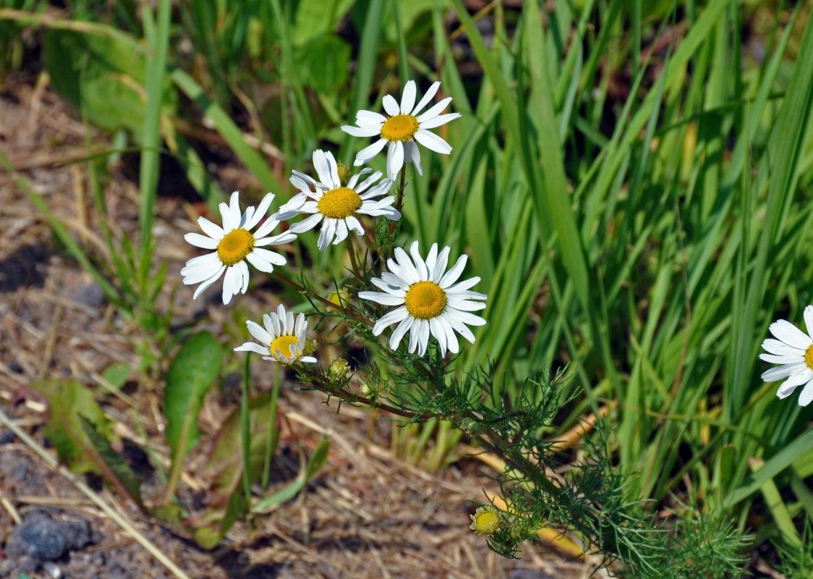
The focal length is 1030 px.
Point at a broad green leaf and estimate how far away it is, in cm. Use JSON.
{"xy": [231, 471], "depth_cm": 41.6}
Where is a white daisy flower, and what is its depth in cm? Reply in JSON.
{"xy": [427, 300], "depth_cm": 29.2}
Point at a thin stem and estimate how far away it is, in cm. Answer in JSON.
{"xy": [244, 430], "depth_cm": 38.3}
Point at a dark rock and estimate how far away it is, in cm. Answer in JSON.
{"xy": [47, 537], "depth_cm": 39.0}
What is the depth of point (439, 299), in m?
0.294
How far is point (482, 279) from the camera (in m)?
0.431
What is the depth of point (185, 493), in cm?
42.5
